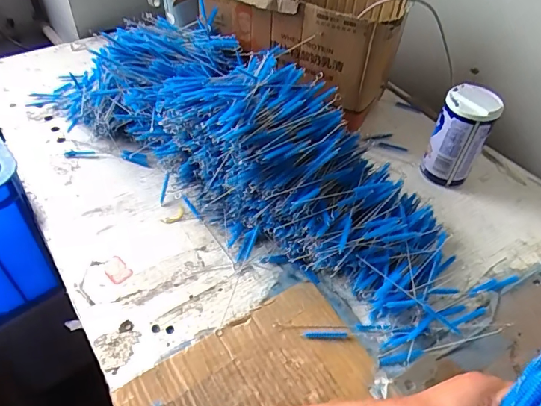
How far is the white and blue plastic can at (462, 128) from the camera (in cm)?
57.1
